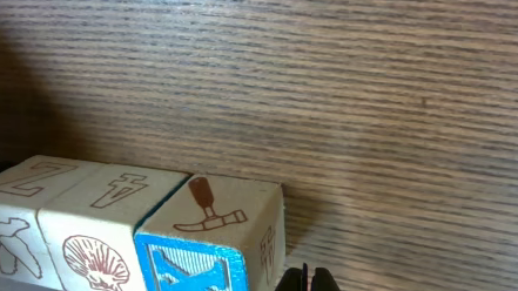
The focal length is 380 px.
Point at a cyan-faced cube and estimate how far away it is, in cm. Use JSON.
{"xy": [210, 239], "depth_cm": 9.0}
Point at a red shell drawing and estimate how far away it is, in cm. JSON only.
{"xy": [93, 258], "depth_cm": 10.2}
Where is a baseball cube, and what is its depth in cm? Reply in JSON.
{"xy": [91, 218], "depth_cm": 9.8}
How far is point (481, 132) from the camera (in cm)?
9.2
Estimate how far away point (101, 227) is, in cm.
9.7
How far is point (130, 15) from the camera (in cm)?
10.2
